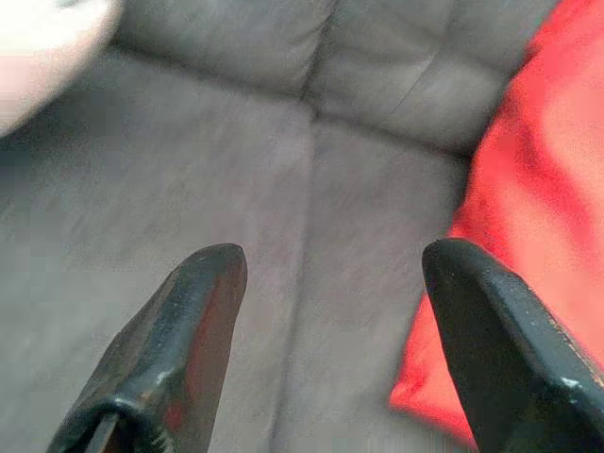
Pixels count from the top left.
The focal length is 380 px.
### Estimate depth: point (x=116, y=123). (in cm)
The z-distance from the camera to point (x=116, y=123) is 38.4 centimetres.

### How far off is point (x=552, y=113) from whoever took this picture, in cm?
In this image, the depth of point (x=552, y=113) is roughly 39.8 centimetres.

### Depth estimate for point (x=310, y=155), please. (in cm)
The distance between the camera and point (x=310, y=155) comes out to 48.7 centimetres.

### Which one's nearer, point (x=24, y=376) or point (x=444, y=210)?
Between point (x=444, y=210) and point (x=24, y=376), the nearer to the camera turns out to be point (x=24, y=376).

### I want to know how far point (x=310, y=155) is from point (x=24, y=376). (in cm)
The actual distance between point (x=310, y=155) and point (x=24, y=376) is close to 35.8 centimetres.

